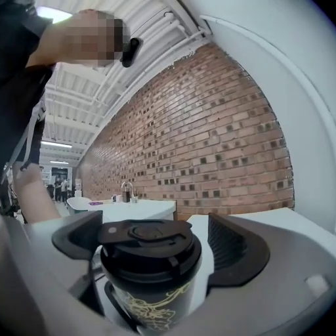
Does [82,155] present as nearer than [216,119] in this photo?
No

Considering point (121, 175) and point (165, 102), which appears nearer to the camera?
point (165, 102)

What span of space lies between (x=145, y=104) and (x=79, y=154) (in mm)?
4514

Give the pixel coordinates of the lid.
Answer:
(149, 238)

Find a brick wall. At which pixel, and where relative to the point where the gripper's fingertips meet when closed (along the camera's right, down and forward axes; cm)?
(205, 131), offset (30.8, -32.4, 61.8)

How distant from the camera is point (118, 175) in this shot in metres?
1.396

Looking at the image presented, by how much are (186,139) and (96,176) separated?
2380 mm

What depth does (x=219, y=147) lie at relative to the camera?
660 millimetres

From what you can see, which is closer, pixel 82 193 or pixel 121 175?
pixel 121 175

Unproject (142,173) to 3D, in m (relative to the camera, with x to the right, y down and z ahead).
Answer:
(-0.290, 0.064, 1.091)

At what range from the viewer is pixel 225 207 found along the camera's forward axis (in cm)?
60.9

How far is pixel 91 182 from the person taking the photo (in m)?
2.399

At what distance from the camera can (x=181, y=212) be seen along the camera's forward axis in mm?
788

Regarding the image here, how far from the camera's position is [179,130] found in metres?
0.852

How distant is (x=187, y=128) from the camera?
31.76 inches

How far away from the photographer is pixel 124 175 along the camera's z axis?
4.254 feet

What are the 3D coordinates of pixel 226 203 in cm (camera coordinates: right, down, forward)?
(38.9, 23.6, 60.9)

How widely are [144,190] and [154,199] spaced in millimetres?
179

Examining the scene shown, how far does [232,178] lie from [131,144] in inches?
46.87
